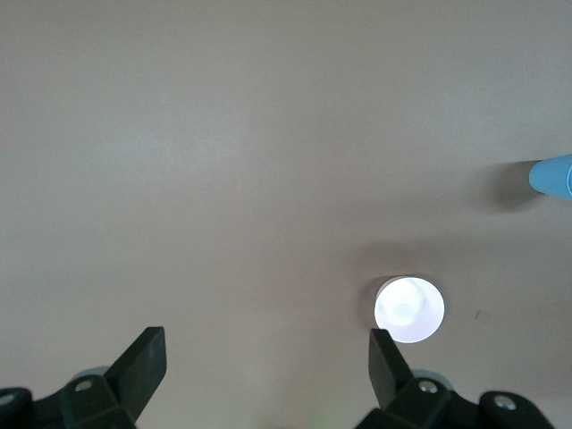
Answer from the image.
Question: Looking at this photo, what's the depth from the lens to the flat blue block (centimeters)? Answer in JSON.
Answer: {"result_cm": null}

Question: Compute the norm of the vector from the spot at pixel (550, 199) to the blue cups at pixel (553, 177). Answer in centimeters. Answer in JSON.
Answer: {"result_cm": 9.7}

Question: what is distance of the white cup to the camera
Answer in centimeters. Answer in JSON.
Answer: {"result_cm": 63.5}

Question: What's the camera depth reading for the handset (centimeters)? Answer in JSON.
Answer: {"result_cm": null}

